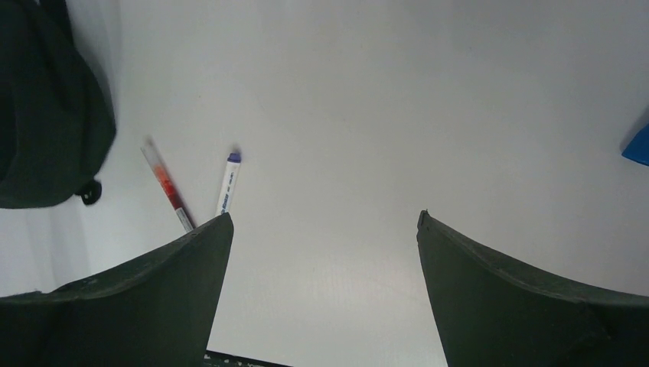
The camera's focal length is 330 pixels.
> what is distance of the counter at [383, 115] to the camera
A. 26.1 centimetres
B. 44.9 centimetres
A. 26.1 centimetres
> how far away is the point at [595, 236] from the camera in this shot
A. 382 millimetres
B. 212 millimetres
B. 212 millimetres
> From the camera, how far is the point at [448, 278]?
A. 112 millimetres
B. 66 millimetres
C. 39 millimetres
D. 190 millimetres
A. 112 millimetres
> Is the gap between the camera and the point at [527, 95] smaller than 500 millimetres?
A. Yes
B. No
A. Yes
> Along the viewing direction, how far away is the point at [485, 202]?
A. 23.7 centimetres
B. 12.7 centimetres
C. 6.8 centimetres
A. 23.7 centimetres
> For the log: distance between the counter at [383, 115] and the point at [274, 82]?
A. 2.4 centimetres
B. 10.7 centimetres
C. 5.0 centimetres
B. 10.7 centimetres
